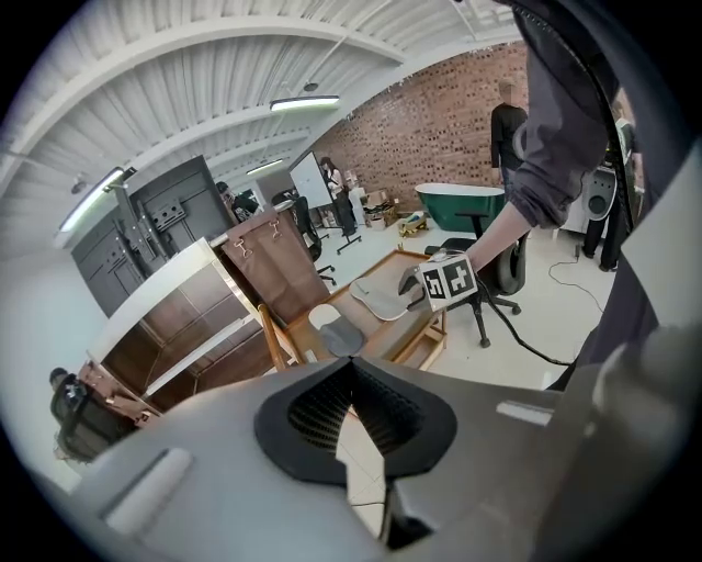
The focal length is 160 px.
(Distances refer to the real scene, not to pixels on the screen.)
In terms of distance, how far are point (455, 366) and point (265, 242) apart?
114.7cm

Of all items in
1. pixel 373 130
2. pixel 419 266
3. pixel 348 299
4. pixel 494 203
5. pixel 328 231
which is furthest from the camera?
pixel 328 231

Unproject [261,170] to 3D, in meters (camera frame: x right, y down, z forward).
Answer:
(-2.704, -3.260, 4.091)

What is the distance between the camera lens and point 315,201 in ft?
9.57

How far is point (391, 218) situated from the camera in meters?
3.25

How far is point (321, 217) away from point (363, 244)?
8.150ft

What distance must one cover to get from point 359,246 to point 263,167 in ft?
13.25

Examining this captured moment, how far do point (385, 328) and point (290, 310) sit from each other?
0.40 meters

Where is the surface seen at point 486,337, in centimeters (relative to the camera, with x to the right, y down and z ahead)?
(81.8, 35.5, 81.6)

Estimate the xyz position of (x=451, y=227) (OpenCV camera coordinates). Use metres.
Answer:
(1.435, -0.745, 2.131)

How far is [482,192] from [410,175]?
4.720ft

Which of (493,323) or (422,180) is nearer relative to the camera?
(493,323)

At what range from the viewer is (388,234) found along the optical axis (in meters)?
2.85

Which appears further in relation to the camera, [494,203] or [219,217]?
[494,203]

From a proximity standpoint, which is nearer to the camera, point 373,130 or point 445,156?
point 445,156

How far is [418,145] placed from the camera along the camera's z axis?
222.0cm

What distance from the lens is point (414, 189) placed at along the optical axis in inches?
110.40

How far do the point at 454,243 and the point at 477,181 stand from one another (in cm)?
185.1

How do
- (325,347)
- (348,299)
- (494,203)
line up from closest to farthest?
(325,347)
(348,299)
(494,203)

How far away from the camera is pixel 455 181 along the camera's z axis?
2.18 metres

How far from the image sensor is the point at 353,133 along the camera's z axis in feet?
9.38

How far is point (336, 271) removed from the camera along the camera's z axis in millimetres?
2377

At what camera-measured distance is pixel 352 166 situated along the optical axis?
136.05 inches
